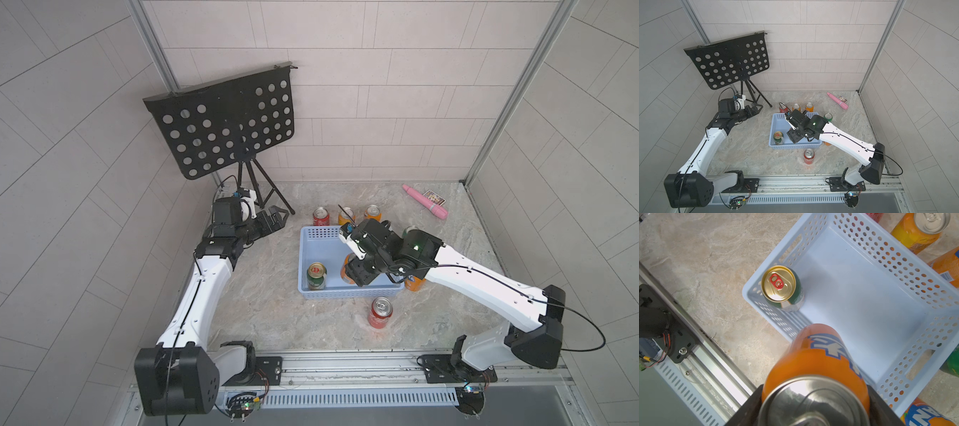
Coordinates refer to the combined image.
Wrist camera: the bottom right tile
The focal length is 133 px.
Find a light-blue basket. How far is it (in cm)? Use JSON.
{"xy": [876, 275], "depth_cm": 31.6}
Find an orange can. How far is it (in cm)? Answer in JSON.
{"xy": [820, 359], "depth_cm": 7.5}
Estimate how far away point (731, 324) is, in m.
0.329
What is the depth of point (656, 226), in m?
0.355
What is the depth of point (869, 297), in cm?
31.4
